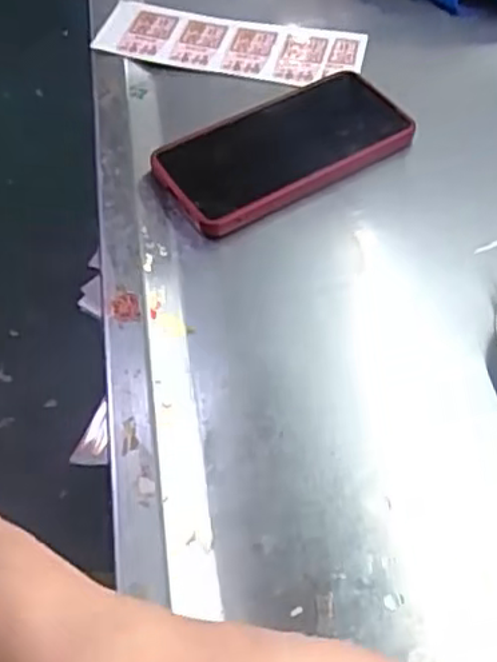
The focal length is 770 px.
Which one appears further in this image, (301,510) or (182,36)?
(182,36)

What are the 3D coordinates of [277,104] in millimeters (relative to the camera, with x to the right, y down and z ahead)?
(20, -158, 525)

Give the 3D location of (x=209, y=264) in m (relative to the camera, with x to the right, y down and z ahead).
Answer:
(-0.023, -0.040, 0.466)

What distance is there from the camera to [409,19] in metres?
0.632

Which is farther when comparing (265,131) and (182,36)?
(182,36)

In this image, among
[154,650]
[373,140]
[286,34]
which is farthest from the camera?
[286,34]

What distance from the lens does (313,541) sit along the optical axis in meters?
0.363

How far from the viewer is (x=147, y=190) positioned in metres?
0.494

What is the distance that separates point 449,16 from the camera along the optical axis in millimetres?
617

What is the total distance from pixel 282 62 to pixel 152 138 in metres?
0.119

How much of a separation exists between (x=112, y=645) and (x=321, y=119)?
1.276ft

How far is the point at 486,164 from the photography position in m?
0.642

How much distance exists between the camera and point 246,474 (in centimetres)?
38.6

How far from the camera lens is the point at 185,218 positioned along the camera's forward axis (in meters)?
0.483

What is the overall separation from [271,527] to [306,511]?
0.018 meters

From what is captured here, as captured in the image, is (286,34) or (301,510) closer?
(301,510)

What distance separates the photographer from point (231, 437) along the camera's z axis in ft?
1.306

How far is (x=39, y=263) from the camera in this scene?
1.262 meters

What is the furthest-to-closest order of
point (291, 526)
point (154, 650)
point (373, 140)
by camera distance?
point (373, 140) → point (291, 526) → point (154, 650)

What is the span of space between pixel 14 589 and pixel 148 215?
0.295m

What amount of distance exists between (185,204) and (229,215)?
0.030m

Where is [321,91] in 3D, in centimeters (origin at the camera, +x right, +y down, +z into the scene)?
(5.2, -17.0, 53.2)

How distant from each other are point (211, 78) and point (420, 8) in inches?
8.12
